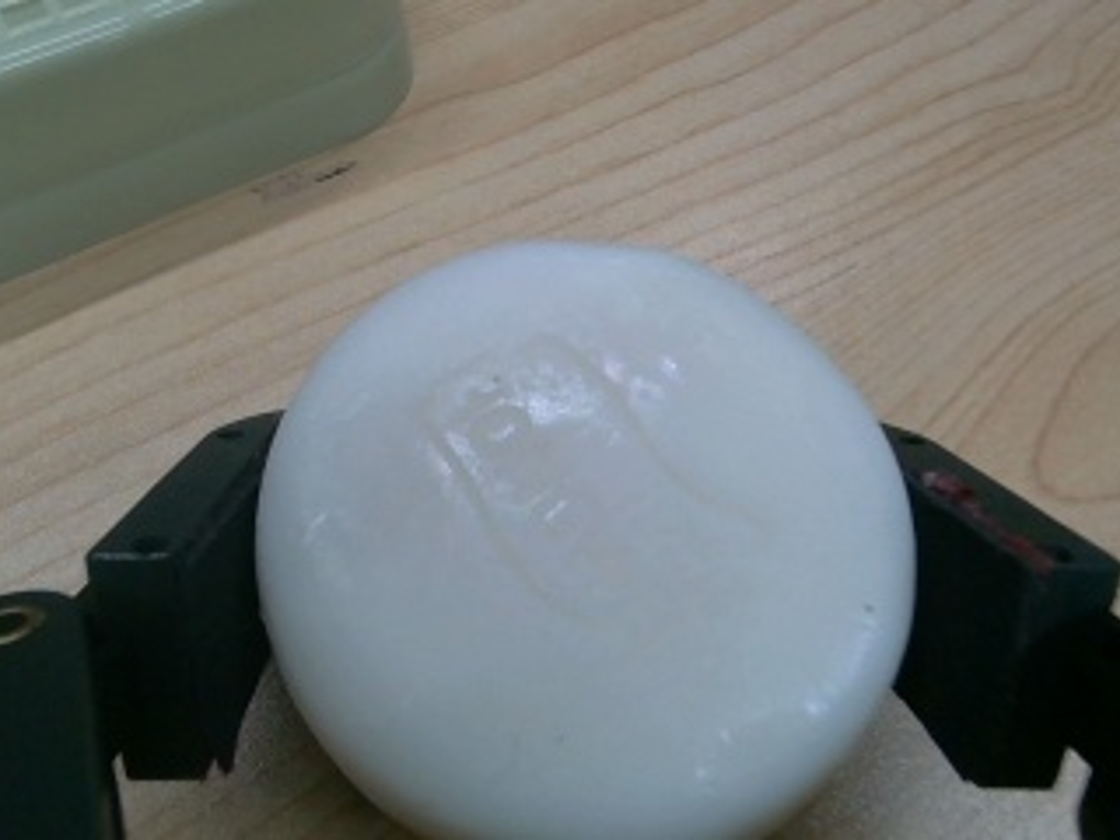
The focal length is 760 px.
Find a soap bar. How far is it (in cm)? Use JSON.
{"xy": [582, 526], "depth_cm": 6.7}
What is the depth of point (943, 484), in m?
0.075
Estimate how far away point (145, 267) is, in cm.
12.7
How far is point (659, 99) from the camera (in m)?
0.144
